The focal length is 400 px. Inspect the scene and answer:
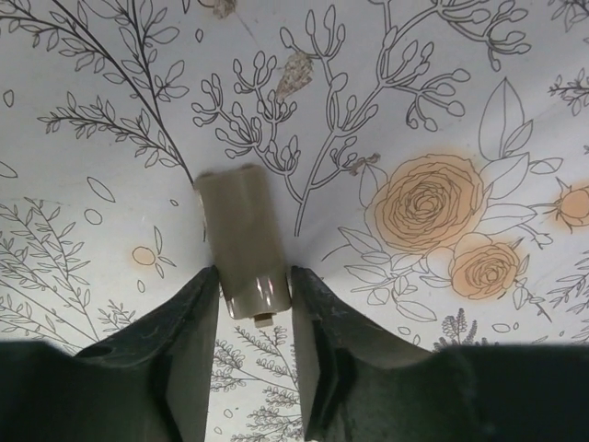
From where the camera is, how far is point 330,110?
0.398 feet

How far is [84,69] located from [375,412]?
11.4cm

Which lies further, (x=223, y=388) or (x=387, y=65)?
(x=223, y=388)

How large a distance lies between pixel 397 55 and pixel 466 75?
22 millimetres

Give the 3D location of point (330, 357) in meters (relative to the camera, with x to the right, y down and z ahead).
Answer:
(0.006, 0.024, 0.071)

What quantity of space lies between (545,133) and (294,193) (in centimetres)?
8.2

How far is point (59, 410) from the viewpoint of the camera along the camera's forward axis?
0.105ft

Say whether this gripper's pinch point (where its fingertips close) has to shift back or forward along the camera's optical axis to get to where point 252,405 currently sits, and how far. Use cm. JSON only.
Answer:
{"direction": "forward", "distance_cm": 4.2}

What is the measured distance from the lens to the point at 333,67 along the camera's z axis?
0.115m

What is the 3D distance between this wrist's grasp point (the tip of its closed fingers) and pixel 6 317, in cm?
10.5

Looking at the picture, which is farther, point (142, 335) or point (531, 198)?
point (531, 198)

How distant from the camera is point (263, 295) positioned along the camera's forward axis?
144mm

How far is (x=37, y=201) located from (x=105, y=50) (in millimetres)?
57

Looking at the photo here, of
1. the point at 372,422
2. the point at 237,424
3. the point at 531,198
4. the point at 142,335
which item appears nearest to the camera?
the point at 372,422

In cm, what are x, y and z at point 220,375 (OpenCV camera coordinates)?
(-3.4, 7.0, 17.7)

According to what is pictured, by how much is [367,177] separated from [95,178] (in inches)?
3.53

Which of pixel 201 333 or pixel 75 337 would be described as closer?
pixel 201 333

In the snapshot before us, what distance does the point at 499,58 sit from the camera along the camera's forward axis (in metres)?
0.118

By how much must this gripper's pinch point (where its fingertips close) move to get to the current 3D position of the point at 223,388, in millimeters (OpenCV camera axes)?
(-20, 58, 33)

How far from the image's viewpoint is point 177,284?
0.150m

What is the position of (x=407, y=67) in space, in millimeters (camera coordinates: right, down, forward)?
(32, -44, 117)

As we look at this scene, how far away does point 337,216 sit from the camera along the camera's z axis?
0.140m

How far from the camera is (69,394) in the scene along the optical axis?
0.111ft

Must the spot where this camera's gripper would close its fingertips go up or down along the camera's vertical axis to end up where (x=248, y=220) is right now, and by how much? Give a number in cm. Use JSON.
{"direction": "up", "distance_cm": 2.0}

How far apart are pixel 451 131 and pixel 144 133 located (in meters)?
0.096

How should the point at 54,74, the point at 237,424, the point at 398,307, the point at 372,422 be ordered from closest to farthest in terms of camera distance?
the point at 372,422 → the point at 54,74 → the point at 398,307 → the point at 237,424

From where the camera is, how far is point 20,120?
114 mm
